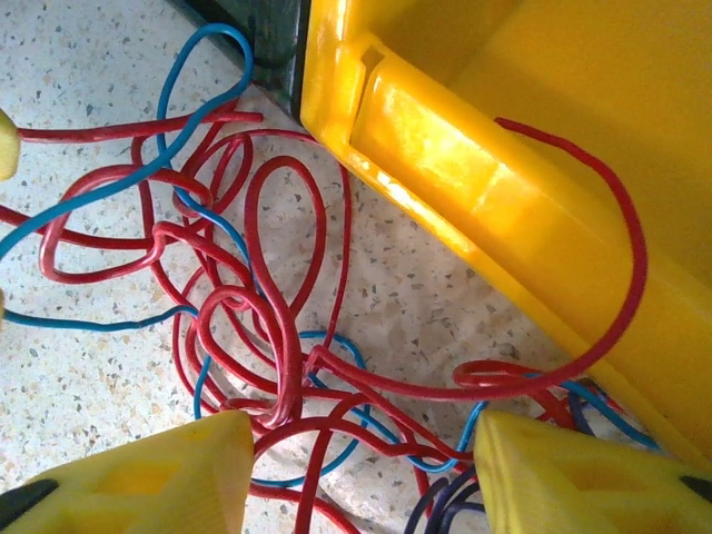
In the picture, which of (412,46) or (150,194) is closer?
(412,46)

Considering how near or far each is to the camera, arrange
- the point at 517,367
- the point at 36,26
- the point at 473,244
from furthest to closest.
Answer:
1. the point at 36,26
2. the point at 517,367
3. the point at 473,244

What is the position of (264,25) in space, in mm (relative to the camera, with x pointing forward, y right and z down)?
(105, -23, -60)

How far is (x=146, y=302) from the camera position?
147 millimetres

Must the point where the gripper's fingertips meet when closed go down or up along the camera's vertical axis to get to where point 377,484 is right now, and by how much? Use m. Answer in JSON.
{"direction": "down", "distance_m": 0.024}

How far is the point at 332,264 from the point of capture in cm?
12.9

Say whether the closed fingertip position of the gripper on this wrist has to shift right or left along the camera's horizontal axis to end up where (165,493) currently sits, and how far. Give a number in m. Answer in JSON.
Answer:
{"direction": "left", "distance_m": 0.029}

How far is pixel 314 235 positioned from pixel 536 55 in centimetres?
7.7

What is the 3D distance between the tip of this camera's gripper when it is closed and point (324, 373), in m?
0.03

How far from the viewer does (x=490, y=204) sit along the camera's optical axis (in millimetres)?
79

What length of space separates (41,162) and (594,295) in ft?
0.63

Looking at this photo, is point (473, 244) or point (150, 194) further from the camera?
point (150, 194)

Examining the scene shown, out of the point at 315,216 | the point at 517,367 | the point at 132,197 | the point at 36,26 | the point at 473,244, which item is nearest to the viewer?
the point at 473,244

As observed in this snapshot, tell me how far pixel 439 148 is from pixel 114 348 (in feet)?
0.43

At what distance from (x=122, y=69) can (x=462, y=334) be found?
5.95 inches

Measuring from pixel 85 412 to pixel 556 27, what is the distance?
0.621ft

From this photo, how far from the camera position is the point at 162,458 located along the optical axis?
72mm

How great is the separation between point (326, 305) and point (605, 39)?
0.331ft

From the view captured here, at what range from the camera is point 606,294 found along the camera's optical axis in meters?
0.07

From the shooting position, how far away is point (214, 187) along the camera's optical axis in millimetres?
139

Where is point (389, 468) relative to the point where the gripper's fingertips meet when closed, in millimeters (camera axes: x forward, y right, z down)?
(26, 7, 20)

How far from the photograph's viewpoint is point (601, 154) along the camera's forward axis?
0.351 feet

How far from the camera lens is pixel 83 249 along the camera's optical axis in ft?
0.51

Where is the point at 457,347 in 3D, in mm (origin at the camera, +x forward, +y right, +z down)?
(117, 27, 20)

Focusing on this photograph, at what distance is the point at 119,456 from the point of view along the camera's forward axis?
7.1 centimetres

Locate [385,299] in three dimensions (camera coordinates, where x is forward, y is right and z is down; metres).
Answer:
(0.123, 0.008, 0.008)

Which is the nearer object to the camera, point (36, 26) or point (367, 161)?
point (367, 161)
